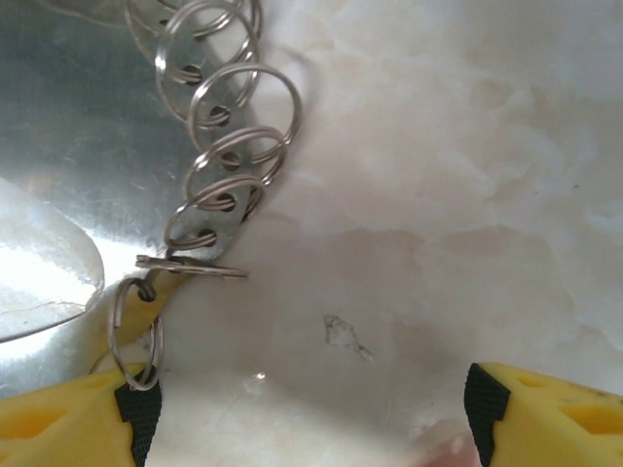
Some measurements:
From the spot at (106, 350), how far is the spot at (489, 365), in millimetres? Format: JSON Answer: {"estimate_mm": 90}
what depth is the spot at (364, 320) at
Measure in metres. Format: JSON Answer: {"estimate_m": 0.096}
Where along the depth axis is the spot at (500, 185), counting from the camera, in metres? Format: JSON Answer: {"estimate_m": 0.092}
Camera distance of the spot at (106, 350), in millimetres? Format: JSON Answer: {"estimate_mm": 92}
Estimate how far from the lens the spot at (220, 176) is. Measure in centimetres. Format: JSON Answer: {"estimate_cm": 8.6}
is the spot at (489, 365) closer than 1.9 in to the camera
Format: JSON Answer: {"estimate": false}
